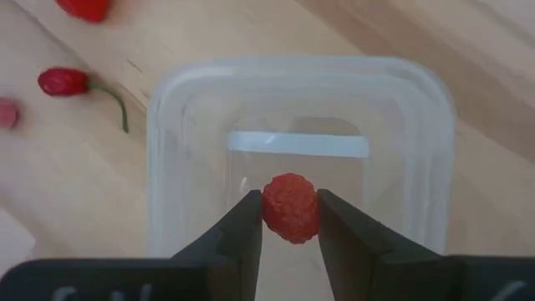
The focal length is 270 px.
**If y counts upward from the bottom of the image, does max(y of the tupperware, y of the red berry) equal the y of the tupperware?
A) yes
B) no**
A

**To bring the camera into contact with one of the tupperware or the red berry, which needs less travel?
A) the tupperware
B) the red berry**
B

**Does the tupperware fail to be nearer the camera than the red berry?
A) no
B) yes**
B

